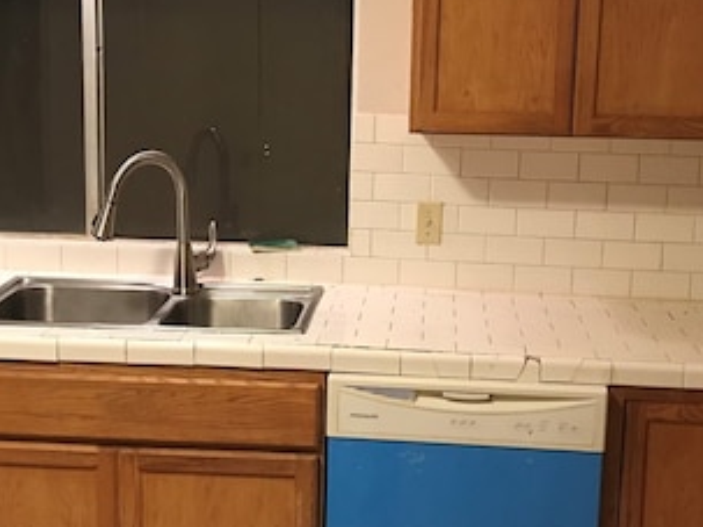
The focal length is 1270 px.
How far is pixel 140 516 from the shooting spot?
277 cm

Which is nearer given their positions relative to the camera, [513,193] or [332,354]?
[332,354]

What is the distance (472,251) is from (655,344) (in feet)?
2.04

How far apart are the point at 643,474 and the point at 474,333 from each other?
471 millimetres

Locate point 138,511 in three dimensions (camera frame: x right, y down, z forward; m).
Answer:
(-0.46, 0.54, 2.77)

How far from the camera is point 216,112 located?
10.8 feet

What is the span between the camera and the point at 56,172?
3.35 metres

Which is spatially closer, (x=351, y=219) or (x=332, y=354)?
(x=332, y=354)

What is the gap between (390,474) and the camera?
2685 mm

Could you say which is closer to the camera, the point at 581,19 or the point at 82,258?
the point at 581,19

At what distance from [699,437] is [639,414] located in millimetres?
136

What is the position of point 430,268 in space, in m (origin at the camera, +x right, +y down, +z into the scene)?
(0.20, 0.01, 3.24)

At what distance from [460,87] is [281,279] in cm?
74

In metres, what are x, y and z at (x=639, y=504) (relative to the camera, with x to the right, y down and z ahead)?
(0.61, 0.51, 2.69)

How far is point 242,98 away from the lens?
10.8 feet

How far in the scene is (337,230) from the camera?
10.9 ft

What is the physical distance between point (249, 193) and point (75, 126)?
0.49m

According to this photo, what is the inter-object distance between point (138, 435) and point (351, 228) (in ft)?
2.71

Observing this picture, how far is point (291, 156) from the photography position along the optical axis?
3.31m

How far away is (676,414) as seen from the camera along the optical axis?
2.63m

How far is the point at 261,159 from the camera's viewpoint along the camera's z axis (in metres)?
3.31
